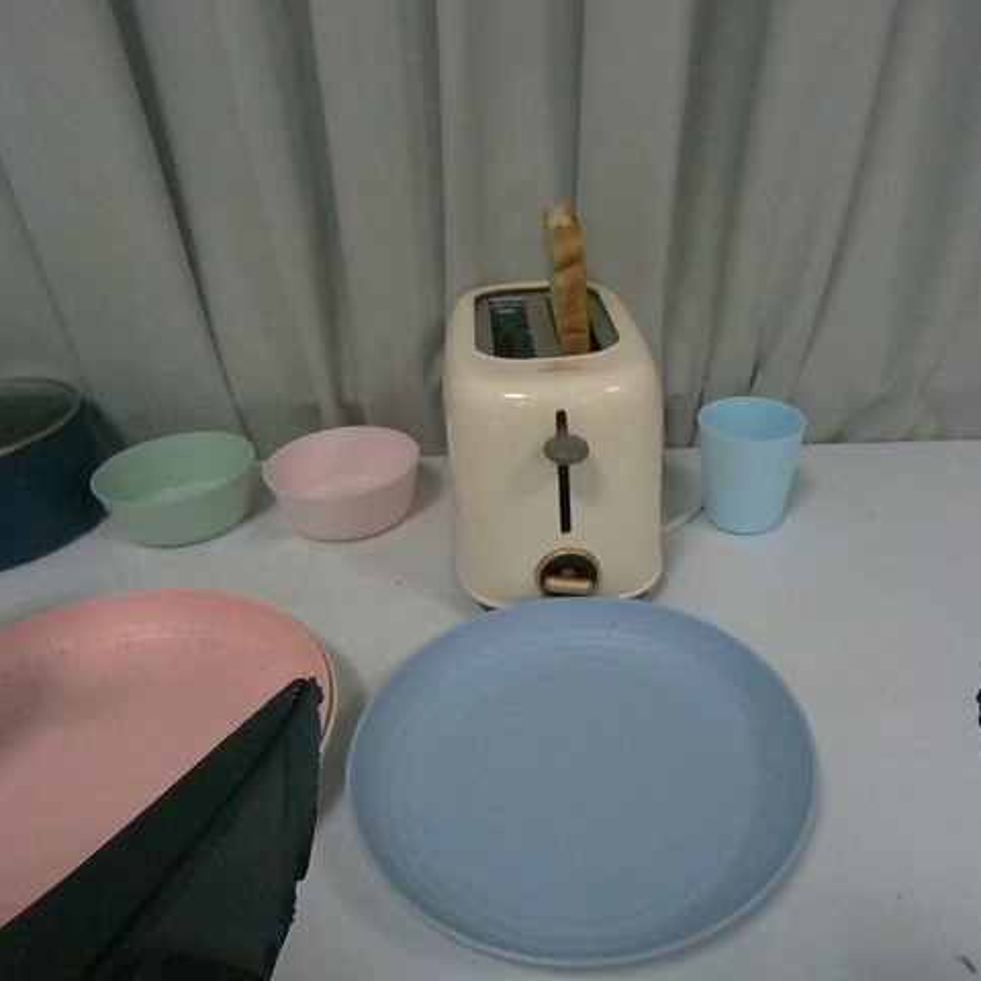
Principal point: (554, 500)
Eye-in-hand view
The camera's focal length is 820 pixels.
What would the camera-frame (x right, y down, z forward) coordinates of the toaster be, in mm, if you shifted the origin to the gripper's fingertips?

-10, -61, 348

